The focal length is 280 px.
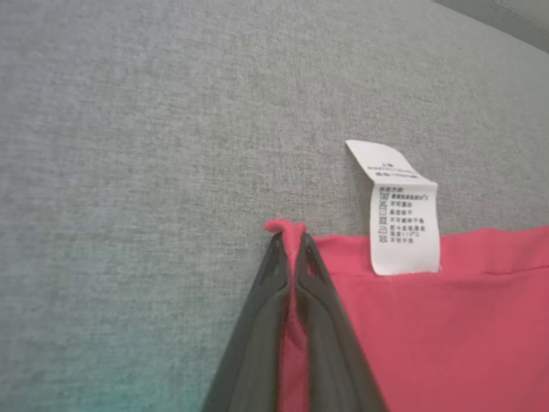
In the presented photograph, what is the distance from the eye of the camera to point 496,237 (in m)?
0.12

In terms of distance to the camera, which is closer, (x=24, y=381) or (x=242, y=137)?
(x=24, y=381)

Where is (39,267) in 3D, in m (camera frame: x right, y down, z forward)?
(-0.064, 0.017, 0.078)

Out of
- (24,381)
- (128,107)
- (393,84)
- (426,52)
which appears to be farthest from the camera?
(426,52)

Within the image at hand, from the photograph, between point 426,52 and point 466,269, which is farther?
point 426,52

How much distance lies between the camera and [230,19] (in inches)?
5.12

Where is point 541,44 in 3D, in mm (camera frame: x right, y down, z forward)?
(417, -255, 402)

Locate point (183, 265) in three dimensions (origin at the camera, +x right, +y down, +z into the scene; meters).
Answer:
(-0.028, 0.019, 0.087)

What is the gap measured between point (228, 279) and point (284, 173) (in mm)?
44

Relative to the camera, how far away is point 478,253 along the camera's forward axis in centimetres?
11.4

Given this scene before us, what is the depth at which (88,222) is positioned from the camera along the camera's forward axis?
8.5 cm

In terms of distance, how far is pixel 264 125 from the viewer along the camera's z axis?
0.11 metres

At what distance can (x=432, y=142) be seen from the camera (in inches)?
5.37

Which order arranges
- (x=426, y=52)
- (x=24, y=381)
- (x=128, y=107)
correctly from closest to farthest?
1. (x=24, y=381)
2. (x=128, y=107)
3. (x=426, y=52)

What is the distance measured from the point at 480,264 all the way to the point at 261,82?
121 millimetres

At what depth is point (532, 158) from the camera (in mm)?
158

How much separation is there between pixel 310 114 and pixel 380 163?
3.6 cm

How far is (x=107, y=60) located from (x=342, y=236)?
107 mm

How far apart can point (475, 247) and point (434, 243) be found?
3.4cm

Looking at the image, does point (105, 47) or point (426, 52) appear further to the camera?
point (426, 52)

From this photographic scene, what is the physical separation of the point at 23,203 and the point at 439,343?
142 mm

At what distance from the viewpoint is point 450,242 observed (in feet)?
0.38

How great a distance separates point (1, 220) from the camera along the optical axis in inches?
3.13
